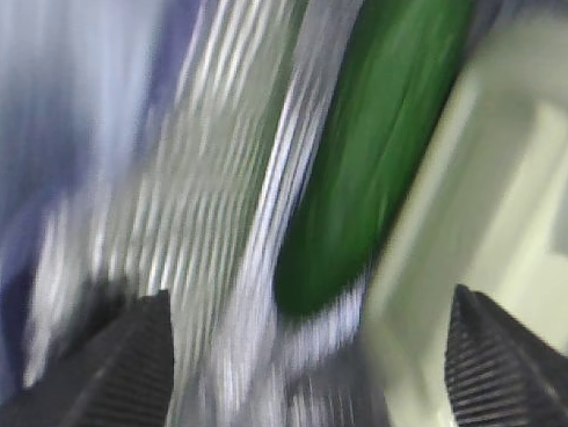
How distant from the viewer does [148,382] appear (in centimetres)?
10.6

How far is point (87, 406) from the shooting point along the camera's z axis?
0.264ft

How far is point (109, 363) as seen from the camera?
90mm

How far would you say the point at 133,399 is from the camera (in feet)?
0.324

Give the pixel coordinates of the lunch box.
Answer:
(518, 217)

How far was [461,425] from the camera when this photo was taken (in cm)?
11.0

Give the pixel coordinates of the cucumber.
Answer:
[385,124]

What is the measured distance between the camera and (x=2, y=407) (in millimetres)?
79

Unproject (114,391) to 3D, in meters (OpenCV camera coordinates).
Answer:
(-0.026, 0.027, 0.090)

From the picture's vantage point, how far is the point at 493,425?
95 millimetres

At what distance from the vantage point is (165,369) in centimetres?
11.5
